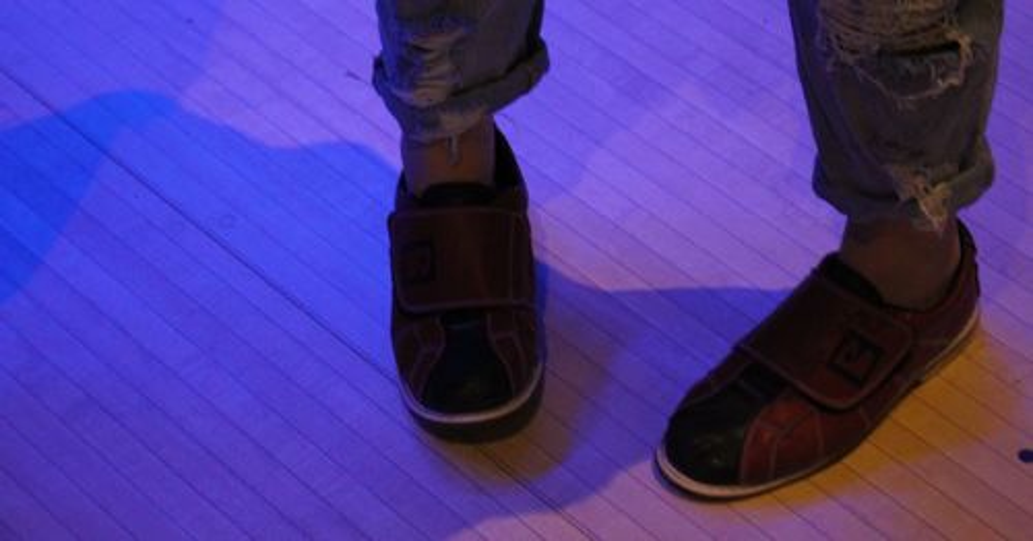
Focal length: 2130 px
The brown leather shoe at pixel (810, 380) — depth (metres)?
1.52
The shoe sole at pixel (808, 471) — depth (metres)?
1.53
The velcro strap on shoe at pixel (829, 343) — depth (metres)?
1.53
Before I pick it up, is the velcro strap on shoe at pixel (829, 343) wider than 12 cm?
Nope
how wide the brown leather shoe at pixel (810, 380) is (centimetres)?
11
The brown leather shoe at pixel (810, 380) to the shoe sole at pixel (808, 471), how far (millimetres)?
67
